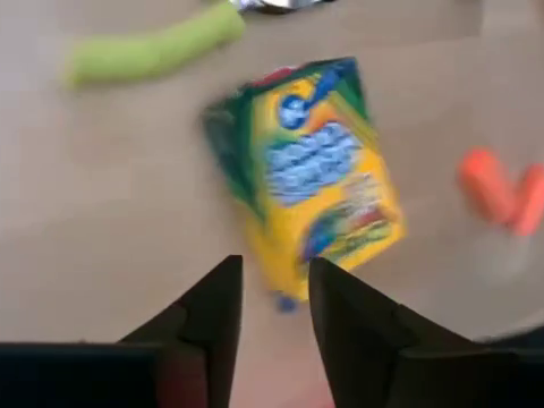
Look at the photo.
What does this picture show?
A blurry view past dark gripper fingers shows a colourful packet on a pale surface, with a green-handled item and small orange objects nearby.
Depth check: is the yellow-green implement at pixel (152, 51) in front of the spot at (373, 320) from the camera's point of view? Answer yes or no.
no
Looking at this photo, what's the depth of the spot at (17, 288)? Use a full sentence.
Seen from the camera, the spot at (17, 288) lies at a depth of 5.3 inches.
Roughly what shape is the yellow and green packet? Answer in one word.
Rectangular
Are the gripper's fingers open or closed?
The gripper's fingers are open, with a gap between them.
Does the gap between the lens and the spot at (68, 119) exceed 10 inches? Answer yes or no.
no
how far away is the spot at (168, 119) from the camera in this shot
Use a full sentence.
In this image, the depth of the spot at (168, 119) is roughly 6.1 inches.
